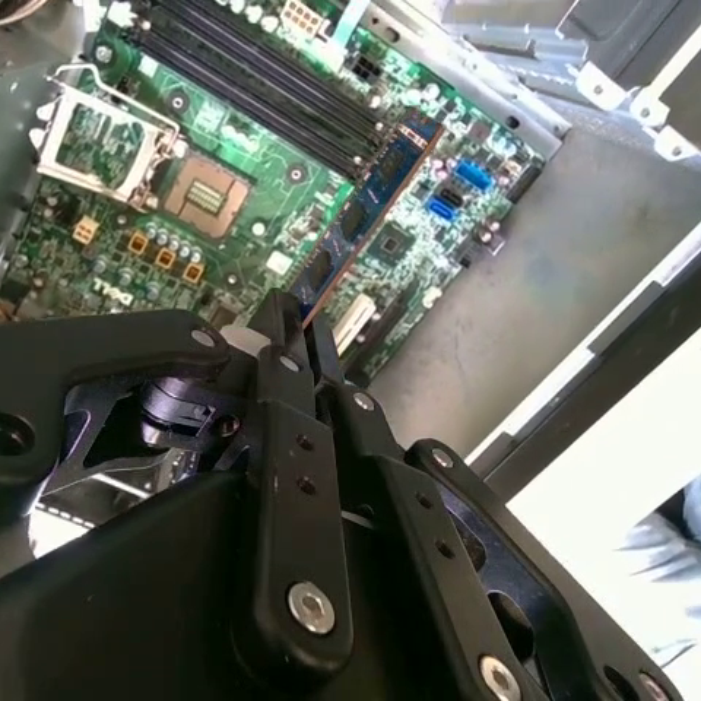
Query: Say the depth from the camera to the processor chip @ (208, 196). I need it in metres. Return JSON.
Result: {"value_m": 0.335}
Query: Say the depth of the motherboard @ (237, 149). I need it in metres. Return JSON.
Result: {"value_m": 0.322}
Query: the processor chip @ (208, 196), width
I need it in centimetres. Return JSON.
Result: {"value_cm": 4.0}
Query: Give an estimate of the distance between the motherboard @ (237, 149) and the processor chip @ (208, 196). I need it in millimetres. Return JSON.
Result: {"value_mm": 31}
